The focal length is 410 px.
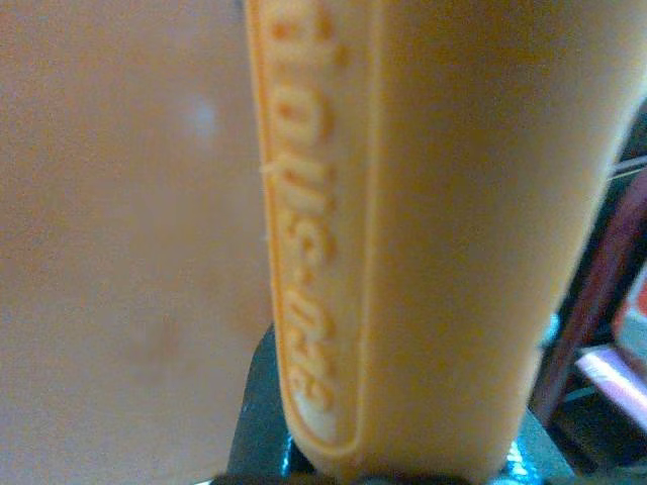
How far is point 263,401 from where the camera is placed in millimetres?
73

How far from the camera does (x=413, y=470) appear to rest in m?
0.063

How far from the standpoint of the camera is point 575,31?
0.040 metres

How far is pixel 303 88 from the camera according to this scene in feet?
0.158

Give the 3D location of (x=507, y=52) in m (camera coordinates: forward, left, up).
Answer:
(0.039, -0.017, 0.018)

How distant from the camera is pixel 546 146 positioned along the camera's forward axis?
4.4cm

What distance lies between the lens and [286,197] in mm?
55

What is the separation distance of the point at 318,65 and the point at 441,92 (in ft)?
0.046

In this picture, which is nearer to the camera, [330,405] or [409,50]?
[409,50]

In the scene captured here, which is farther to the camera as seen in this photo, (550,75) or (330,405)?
(330,405)

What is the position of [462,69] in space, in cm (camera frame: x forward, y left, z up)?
(4.0, -1.3, 1.7)

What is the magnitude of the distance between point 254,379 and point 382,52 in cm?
6.0

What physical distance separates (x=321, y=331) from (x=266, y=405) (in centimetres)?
2.2

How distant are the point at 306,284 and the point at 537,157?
0.033m

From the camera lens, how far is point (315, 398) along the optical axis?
66 mm

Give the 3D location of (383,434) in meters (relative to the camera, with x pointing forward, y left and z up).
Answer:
(0.061, -0.008, -0.029)

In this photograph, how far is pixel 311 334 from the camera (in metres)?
0.062

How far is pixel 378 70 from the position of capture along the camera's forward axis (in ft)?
0.136

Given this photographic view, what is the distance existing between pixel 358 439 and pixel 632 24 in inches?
2.46
